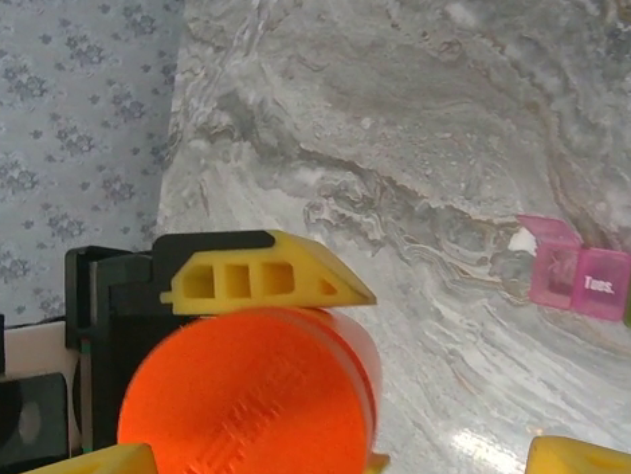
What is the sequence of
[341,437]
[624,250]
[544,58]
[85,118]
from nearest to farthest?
[341,437]
[624,250]
[544,58]
[85,118]

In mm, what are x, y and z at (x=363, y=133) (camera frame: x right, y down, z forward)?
(42, -90, 466)

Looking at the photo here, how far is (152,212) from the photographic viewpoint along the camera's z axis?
2.643 ft

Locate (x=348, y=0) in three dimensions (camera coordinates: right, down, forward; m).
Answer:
(0.030, -0.215, 0.488)

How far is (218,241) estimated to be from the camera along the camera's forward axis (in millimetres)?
166

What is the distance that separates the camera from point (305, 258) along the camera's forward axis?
16.3cm

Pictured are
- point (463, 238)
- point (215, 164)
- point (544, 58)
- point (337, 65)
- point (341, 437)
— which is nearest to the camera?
point (341, 437)

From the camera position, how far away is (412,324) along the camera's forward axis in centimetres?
41.5

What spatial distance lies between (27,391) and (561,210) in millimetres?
314

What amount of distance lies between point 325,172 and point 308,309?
348 mm

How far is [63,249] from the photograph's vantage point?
28.77 inches

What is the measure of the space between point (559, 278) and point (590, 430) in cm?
9.9

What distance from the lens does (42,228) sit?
2.322 feet

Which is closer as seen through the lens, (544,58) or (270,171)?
(544,58)

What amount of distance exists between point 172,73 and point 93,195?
21.1 cm

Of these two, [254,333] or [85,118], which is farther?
[85,118]

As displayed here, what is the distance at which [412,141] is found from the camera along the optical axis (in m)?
0.426

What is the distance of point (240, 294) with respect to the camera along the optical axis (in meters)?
0.166

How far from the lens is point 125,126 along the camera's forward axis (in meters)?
0.753

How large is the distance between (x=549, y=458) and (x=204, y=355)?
6.4 cm

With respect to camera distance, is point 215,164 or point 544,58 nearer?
point 544,58

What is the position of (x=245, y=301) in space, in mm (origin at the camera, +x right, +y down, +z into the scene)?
(-22, 20, 165)

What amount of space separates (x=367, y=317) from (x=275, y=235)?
0.301 metres
